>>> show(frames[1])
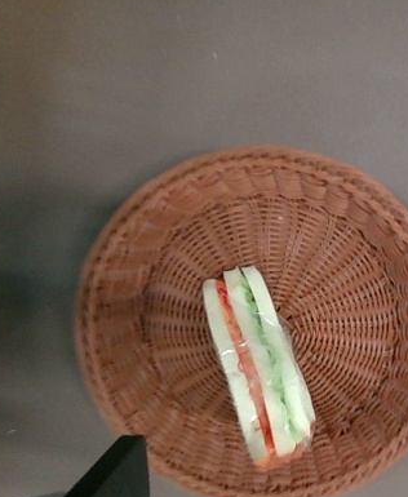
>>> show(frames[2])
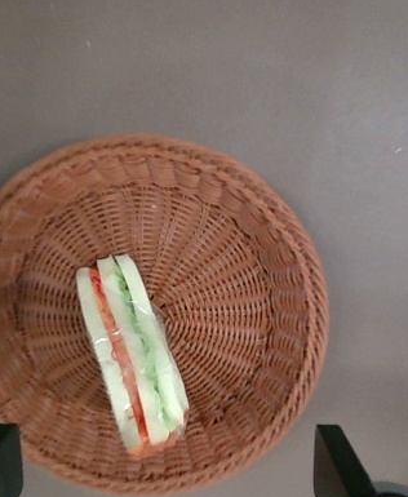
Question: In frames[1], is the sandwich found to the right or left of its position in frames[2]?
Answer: right

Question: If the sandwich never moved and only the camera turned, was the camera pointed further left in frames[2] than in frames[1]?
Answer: no

